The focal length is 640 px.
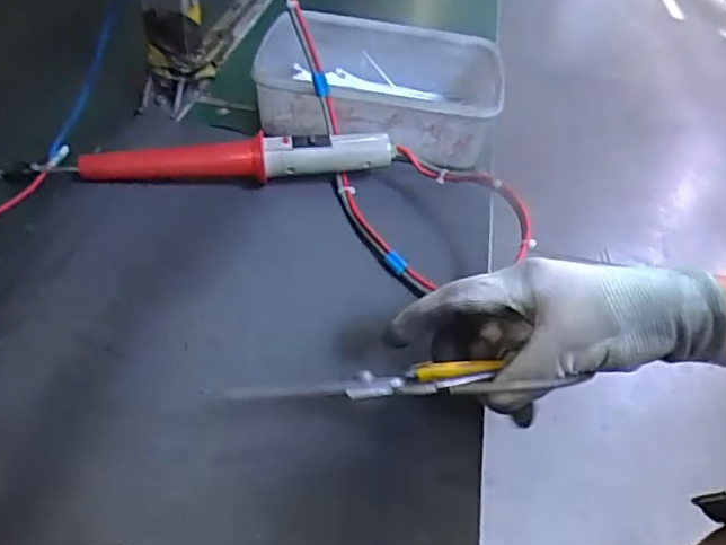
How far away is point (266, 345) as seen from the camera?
42.5cm

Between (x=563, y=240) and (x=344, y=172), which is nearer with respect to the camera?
(x=344, y=172)

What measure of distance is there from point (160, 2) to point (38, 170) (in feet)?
0.62

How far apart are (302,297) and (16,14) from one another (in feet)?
1.34

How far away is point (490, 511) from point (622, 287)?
848 millimetres

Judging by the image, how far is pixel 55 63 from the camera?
640mm

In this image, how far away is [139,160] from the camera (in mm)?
525

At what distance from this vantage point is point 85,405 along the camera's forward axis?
377 millimetres

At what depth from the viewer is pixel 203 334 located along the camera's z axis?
42.3 centimetres

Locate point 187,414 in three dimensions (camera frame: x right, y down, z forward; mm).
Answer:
(-103, 84, 379)

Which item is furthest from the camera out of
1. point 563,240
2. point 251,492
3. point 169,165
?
point 563,240

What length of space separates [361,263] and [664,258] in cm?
142.5

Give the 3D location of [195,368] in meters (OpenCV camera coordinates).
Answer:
(-0.105, 0.060, 0.404)

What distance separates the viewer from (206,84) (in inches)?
26.33

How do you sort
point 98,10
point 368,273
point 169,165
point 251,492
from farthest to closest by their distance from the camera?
point 98,10 > point 169,165 > point 368,273 > point 251,492

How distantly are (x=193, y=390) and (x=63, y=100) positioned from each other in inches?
17.01

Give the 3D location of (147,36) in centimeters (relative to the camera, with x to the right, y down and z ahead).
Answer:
(-20.4, -22.3, 60.6)

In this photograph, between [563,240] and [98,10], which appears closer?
[98,10]

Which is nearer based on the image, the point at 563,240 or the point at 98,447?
the point at 98,447

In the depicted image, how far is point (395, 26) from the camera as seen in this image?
2.131 feet

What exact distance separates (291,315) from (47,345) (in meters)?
0.15

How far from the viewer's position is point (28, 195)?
50.9 cm

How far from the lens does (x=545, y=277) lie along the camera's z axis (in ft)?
1.13
